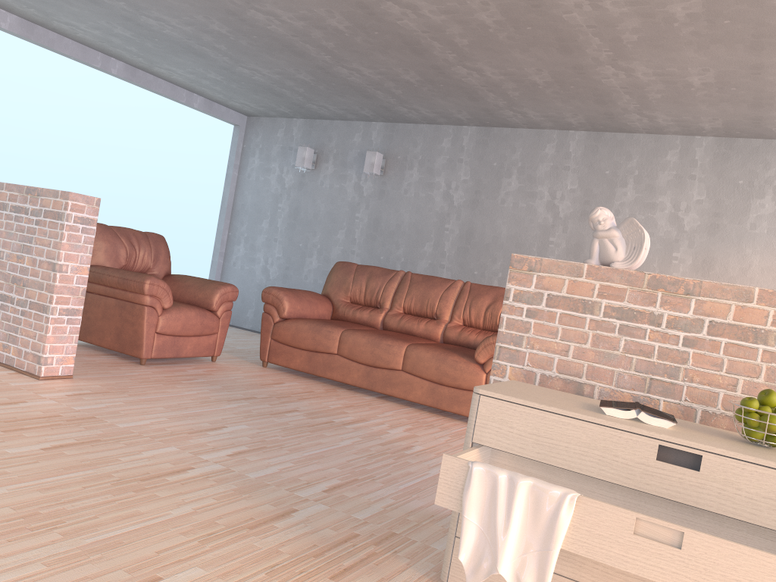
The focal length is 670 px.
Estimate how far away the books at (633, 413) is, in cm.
195.5
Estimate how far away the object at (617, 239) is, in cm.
237.7
